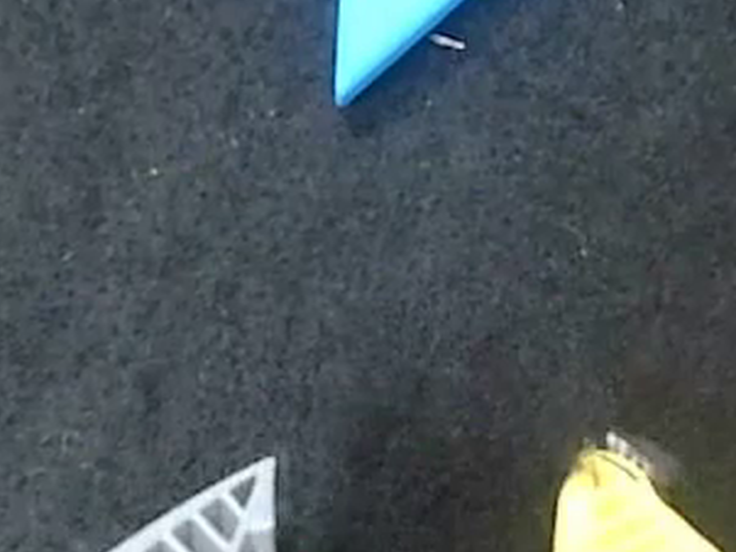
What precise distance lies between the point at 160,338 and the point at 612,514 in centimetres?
5.9

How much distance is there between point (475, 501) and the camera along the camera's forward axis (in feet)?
0.452

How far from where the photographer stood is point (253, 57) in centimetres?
13.9

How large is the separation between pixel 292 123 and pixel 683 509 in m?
0.068

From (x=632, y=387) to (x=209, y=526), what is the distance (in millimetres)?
56

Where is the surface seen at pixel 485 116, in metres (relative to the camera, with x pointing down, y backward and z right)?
(-0.020, -0.139, 0.015)

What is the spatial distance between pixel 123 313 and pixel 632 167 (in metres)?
0.066

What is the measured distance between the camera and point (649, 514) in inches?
4.40

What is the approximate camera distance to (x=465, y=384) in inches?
5.44

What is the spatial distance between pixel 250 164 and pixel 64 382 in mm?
36

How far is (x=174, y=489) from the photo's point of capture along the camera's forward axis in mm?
138

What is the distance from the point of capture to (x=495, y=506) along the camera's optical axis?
13.8cm

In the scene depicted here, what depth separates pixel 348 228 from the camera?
139mm

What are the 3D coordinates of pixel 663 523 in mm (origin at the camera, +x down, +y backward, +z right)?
(25, -110, 29)

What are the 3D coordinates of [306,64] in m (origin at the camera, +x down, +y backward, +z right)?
(-0.026, -0.139, -0.008)

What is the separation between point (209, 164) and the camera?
0.139 meters

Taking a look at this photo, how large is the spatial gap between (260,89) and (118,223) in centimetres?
2.4

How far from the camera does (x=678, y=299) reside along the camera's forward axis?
0.138 m
